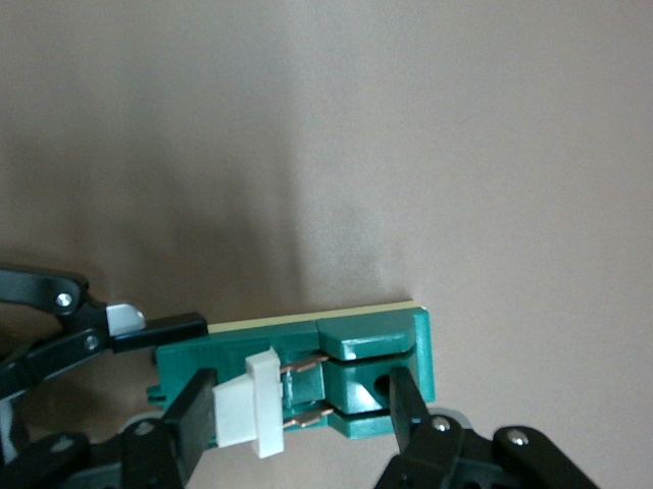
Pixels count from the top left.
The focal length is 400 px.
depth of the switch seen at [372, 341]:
15.4 centimetres
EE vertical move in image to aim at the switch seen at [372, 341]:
up
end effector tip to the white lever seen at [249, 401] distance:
2.7 centimetres
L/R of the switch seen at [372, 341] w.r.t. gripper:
right
